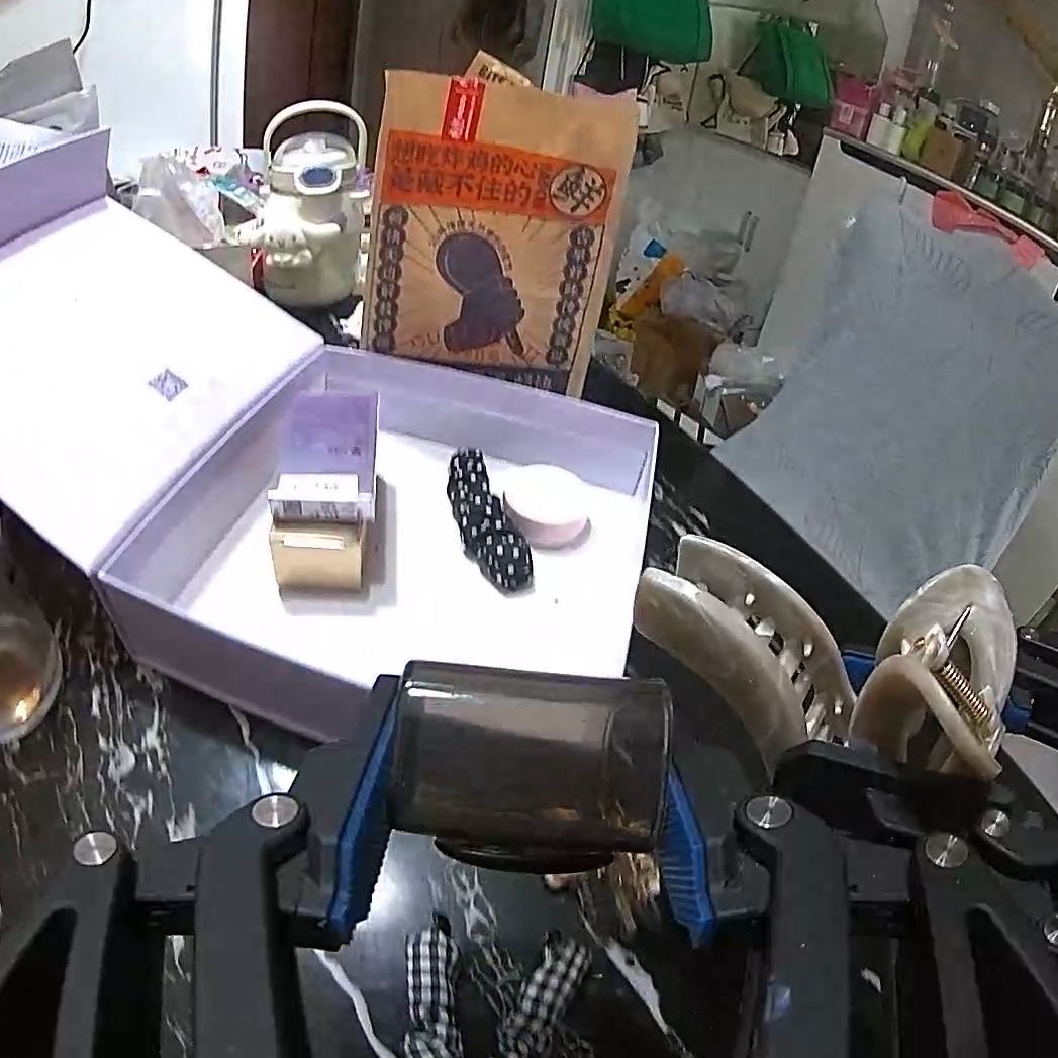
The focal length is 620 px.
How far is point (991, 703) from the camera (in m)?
0.098
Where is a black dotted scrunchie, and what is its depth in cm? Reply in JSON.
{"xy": [488, 532], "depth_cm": 32.4}
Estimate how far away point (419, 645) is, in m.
0.290
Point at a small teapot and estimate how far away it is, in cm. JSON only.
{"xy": [311, 203], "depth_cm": 46.0}
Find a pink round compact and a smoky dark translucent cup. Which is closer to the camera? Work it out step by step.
Pink round compact: pixel (546, 508), depth ≈ 34.1 cm
Smoky dark translucent cup: pixel (529, 744), depth ≈ 9.1 cm
Comparison: 9.1 < 34.1
Answer: smoky dark translucent cup
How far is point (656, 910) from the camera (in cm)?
21.2
